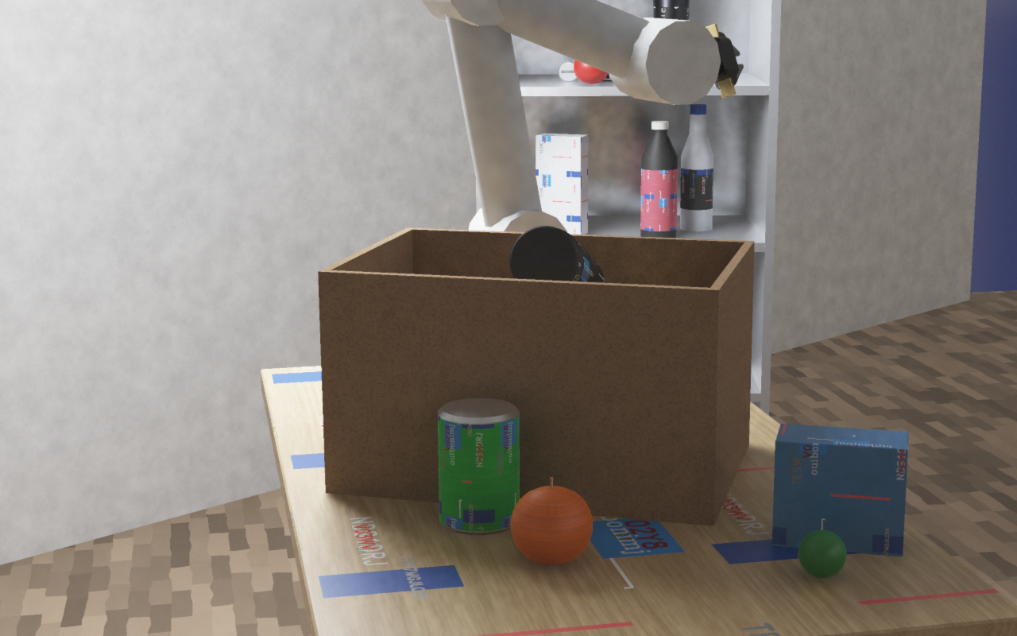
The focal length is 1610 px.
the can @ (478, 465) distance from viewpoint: 143 centimeters.
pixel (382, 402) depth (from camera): 153 centimeters.
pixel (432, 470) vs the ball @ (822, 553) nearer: The ball @ (822, 553).
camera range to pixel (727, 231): 297 centimeters.
